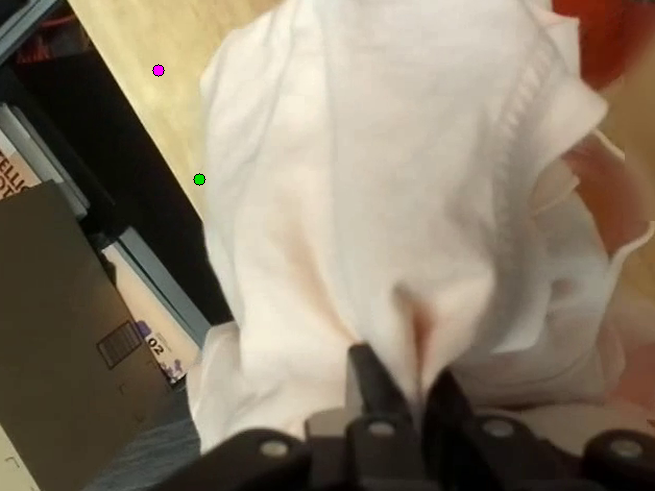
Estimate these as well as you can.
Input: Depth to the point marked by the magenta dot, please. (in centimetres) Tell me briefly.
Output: It's roughly 49.3 centimetres from the lens.
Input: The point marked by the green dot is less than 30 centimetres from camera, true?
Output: Nope.
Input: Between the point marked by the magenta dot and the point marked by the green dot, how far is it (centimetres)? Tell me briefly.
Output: 7.4 centimetres
